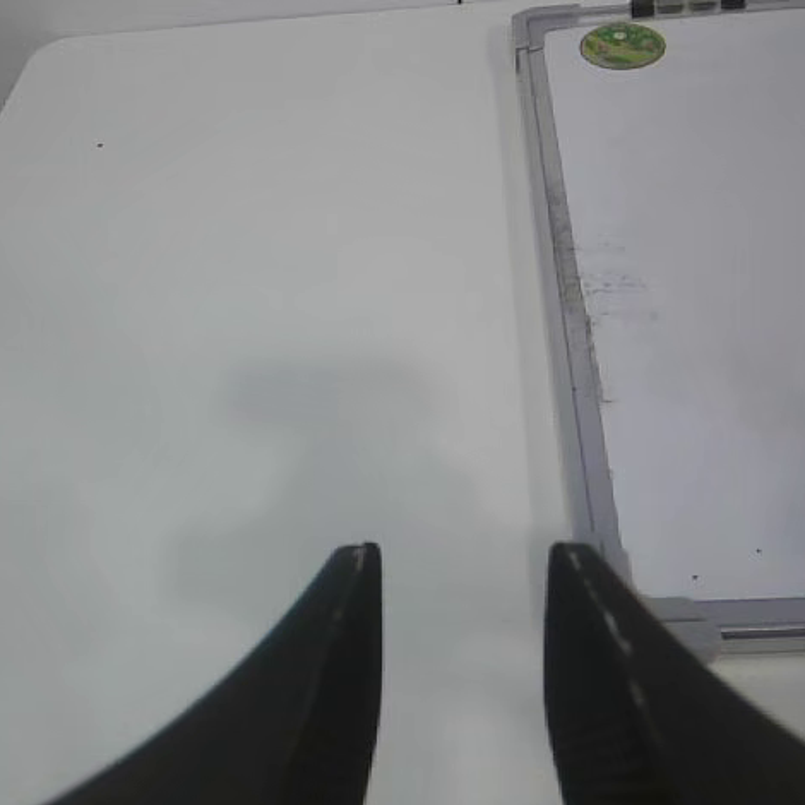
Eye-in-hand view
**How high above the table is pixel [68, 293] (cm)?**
~0.0 cm

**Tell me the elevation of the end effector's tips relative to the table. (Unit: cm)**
~19.9 cm

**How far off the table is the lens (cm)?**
~31.5 cm

